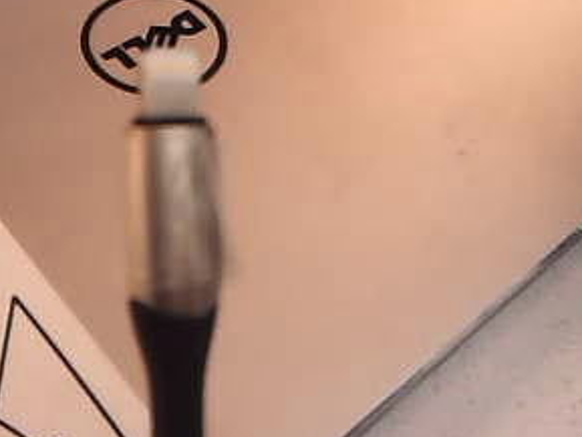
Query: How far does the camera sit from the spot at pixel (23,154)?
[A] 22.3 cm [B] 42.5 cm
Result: [A]
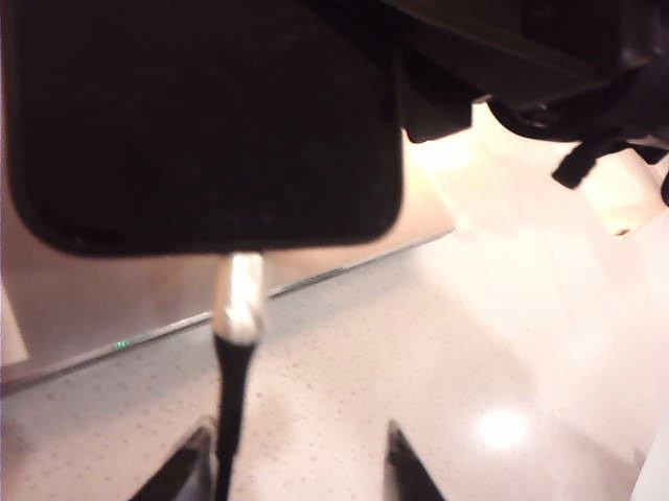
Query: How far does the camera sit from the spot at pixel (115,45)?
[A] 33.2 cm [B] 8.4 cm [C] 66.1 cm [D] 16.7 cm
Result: [B]
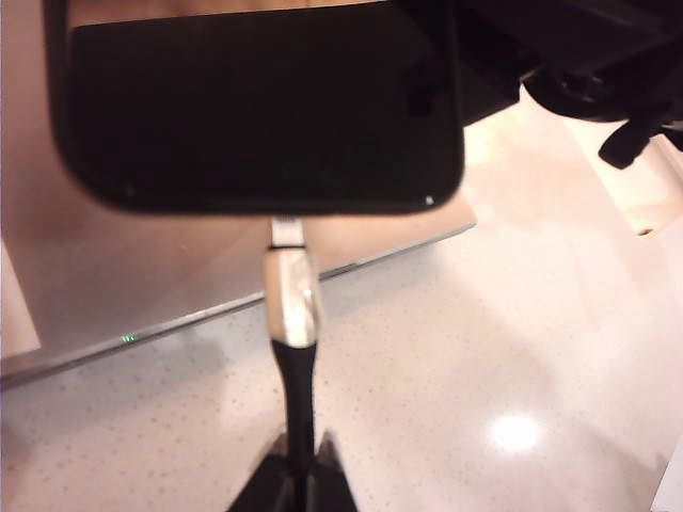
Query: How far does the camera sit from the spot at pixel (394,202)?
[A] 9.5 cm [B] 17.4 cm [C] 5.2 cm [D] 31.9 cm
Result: [A]
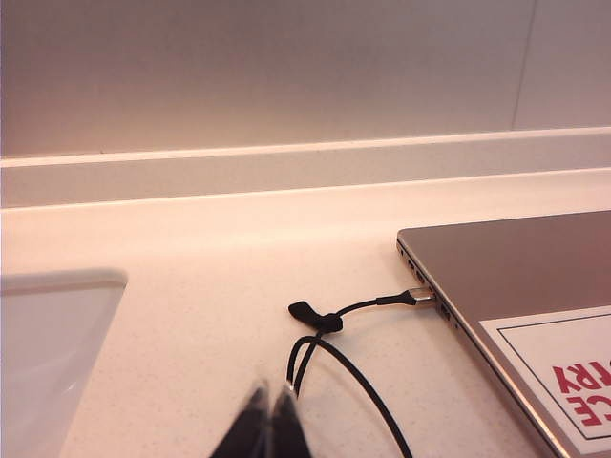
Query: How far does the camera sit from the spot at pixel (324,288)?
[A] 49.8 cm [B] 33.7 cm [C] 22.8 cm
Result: [B]
